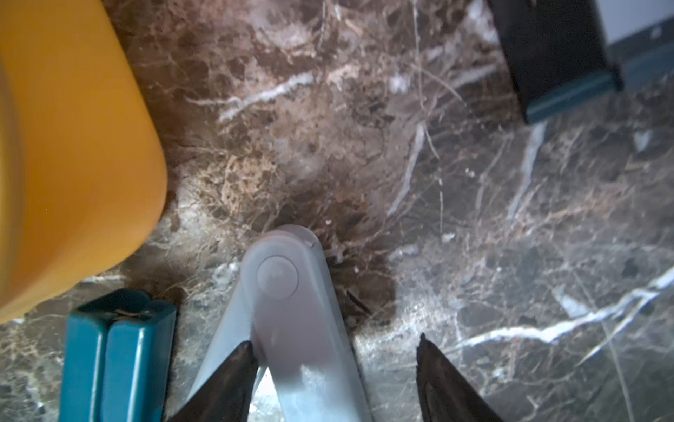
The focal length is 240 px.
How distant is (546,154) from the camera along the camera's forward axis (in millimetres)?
109

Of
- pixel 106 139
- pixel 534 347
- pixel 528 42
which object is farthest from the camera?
pixel 534 347

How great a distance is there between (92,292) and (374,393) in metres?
0.156

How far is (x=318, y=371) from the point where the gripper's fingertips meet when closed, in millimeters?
10

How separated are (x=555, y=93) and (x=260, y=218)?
13.2 centimetres

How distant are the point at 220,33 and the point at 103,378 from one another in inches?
5.94

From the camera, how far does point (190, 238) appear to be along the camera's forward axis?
11.9cm

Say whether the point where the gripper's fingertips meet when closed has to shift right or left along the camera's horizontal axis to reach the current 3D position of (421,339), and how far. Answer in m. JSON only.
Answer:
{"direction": "right", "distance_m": 0.042}

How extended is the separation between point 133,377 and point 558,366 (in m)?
0.199

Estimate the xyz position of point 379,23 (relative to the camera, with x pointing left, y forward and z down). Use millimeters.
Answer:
(-21, 106, -81)

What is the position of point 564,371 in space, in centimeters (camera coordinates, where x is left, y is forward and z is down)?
(-11.6, 11.8, 7.2)

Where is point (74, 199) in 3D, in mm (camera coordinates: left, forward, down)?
(69, 63, -4)

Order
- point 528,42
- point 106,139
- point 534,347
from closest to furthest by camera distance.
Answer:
point 106,139, point 528,42, point 534,347

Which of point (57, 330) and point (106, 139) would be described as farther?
point (57, 330)

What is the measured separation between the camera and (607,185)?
0.109m

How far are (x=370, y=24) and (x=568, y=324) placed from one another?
0.163m

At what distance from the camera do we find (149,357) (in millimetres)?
104

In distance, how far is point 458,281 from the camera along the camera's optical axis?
116 mm

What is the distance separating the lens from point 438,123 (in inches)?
4.30

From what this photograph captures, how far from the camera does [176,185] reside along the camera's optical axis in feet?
0.381

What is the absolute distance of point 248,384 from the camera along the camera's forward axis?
86 millimetres

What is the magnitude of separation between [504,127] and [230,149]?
0.128 m

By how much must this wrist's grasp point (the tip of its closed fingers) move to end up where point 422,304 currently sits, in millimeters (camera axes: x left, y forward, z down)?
(-43, 22, -10)

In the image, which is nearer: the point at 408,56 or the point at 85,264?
the point at 85,264

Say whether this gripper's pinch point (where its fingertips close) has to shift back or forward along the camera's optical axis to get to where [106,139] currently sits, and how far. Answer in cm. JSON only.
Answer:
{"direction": "back", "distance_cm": 2.3}

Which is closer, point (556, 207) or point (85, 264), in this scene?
point (85, 264)

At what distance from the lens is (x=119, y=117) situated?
8.0 cm
